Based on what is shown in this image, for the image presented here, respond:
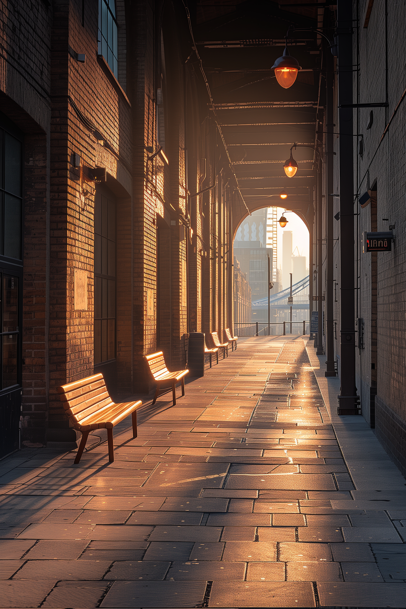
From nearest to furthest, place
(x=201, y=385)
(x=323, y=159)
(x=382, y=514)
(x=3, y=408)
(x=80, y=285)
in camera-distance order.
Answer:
(x=382, y=514) → (x=3, y=408) → (x=80, y=285) → (x=201, y=385) → (x=323, y=159)

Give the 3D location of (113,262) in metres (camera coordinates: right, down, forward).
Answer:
(-1.46, -0.68, 9.30)

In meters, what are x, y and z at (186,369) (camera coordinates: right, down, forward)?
(-0.39, 1.52, 13.46)

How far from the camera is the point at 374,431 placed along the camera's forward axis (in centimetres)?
703

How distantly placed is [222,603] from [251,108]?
17335 mm

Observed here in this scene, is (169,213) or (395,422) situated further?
(169,213)

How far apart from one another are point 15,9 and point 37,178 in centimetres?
159

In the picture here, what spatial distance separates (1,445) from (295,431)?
348cm

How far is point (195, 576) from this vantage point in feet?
10.2

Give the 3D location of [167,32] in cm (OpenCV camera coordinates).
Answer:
(-79, -610, 1289)

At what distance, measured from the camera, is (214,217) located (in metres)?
21.8

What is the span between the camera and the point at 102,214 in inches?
339

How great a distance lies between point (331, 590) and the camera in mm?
2945

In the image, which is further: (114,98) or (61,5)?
(114,98)

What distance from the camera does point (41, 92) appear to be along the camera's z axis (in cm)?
592

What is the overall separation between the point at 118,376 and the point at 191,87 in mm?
9083

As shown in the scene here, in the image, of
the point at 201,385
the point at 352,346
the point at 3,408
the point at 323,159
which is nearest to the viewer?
the point at 3,408

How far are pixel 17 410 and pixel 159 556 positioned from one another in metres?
3.04

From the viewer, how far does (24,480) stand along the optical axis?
4.97 meters

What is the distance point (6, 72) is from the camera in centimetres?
501

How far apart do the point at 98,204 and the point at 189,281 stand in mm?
7616

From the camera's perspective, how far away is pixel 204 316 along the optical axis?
19.0 meters

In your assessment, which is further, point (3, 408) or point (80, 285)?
point (80, 285)
